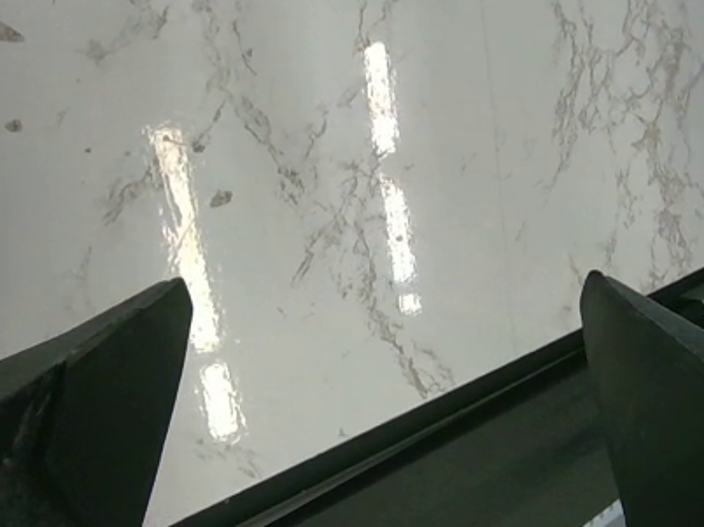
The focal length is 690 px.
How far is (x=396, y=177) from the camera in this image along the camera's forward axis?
1.163 ft

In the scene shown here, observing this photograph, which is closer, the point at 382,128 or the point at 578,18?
the point at 382,128

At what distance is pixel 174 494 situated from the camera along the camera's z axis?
31.9cm

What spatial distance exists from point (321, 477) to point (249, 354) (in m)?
0.083

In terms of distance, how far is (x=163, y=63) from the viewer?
0.922 ft

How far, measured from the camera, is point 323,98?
323 mm

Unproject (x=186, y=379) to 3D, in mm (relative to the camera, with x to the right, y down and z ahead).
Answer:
(-72, 50, 312)

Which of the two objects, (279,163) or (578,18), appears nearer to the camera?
(279,163)

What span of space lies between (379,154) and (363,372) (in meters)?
0.113

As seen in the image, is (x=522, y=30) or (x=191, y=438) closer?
(x=191, y=438)

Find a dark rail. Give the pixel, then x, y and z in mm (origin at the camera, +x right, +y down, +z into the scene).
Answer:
(520, 394), at (106, 82, 434)

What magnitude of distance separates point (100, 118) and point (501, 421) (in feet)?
0.952

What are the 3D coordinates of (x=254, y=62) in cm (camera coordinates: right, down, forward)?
(-4.3, -9.0, 30.2)

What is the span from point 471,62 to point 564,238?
135mm

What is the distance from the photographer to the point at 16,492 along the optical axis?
8.5 centimetres

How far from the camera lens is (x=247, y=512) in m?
0.342

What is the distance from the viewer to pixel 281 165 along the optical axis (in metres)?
0.318

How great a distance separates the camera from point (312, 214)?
0.331 m
